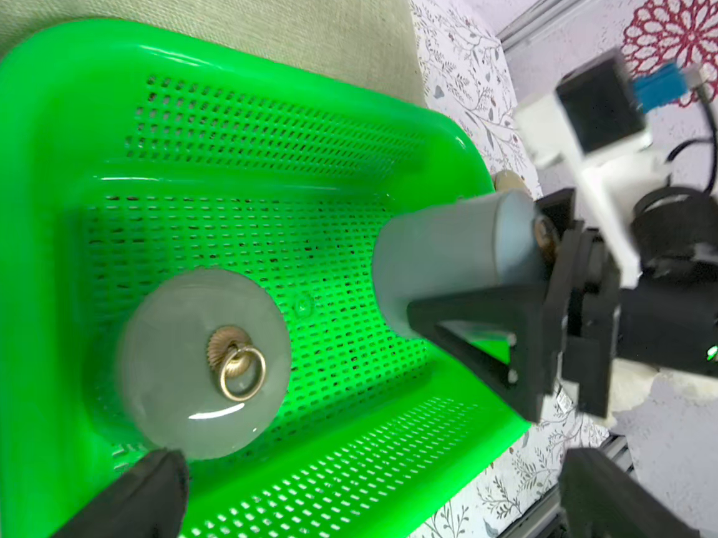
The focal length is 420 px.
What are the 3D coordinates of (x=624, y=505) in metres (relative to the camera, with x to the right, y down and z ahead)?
(0.049, 0.041, 0.078)

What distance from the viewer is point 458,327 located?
222 millimetres

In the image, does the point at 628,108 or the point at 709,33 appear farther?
the point at 709,33

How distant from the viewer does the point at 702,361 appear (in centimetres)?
17.5

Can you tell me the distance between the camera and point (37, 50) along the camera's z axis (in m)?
0.17

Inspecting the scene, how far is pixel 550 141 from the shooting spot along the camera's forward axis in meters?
0.17

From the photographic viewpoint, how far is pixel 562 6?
2.462 feet

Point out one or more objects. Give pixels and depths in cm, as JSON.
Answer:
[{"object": "grey-green tea canister", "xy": [453, 259], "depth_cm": 22.0}]

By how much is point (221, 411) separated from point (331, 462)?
13.8cm

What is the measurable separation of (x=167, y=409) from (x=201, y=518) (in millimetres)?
113

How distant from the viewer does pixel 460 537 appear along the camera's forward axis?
0.41m

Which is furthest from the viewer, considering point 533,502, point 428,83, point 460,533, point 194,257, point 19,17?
point 428,83

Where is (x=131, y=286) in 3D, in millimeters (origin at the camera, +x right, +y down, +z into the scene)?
(-136, 9, 263)

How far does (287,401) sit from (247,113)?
19.0 cm

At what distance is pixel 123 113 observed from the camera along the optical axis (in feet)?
0.76

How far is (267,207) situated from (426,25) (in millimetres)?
429

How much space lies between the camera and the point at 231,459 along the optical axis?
0.28 metres

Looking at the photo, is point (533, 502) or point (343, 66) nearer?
point (343, 66)
